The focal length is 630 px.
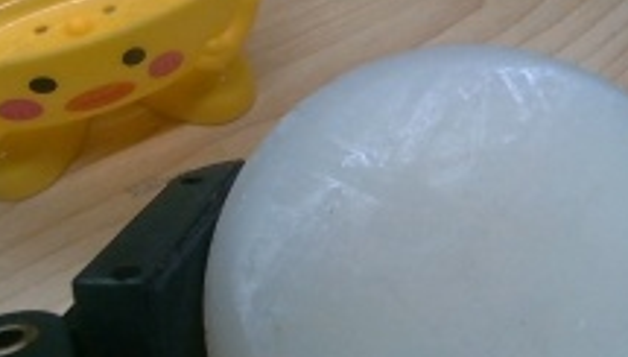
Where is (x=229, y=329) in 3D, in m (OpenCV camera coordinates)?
(-0.009, 0.016, 0.071)

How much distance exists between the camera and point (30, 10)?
200 mm

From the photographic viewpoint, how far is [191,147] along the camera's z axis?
0.204m

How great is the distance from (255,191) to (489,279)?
1.15 inches

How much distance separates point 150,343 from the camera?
7.1 cm

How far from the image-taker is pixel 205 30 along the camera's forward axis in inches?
6.57

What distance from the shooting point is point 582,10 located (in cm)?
23.0

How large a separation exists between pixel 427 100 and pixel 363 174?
0.012 meters

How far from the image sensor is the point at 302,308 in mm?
68

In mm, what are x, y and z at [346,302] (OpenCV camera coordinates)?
(4, 13, 67)

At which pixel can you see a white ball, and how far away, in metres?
(483, 285), 0.065 metres

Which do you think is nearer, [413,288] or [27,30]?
[413,288]

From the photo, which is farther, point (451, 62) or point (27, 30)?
point (27, 30)

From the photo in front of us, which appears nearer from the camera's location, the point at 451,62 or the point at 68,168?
the point at 451,62

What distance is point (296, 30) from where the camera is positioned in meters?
0.231

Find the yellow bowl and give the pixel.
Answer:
(59, 4)

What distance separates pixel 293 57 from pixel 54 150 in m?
0.082

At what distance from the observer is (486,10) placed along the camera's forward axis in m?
0.233
